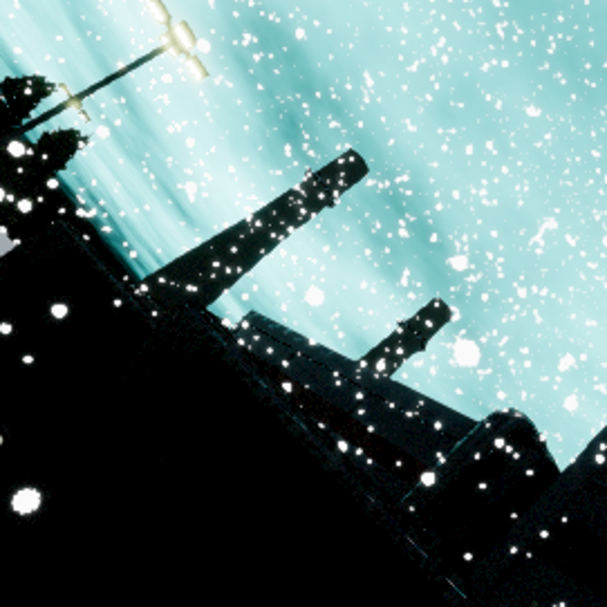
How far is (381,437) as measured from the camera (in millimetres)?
29925

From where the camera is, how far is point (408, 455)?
27.9m

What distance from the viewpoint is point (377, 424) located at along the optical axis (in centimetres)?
3093

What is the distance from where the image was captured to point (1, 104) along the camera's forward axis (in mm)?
70250
